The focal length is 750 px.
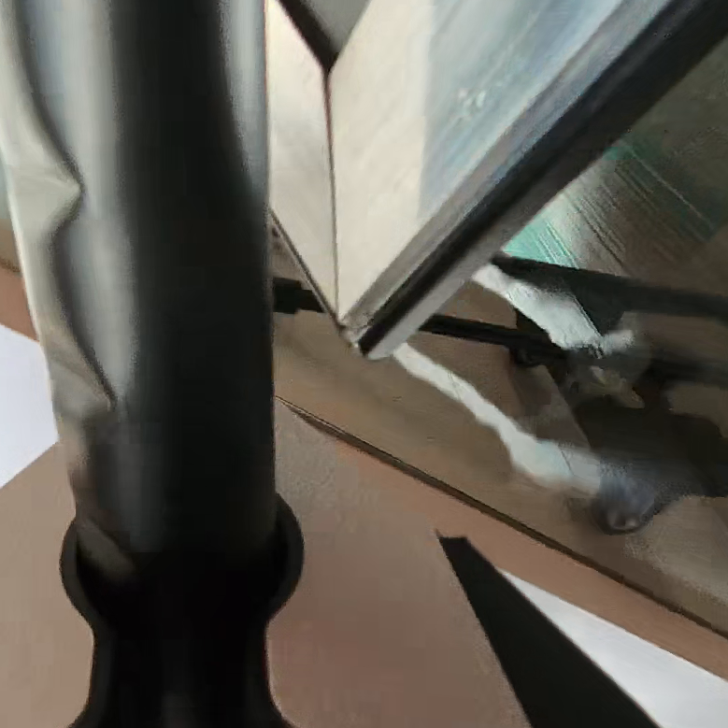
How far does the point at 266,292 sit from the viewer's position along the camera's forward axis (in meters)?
0.07

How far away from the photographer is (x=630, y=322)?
831mm

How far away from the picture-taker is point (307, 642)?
78mm

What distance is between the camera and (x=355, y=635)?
8.0cm

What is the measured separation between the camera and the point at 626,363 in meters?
0.80

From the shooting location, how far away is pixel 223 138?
6.4 cm

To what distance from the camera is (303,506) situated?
3.94 inches
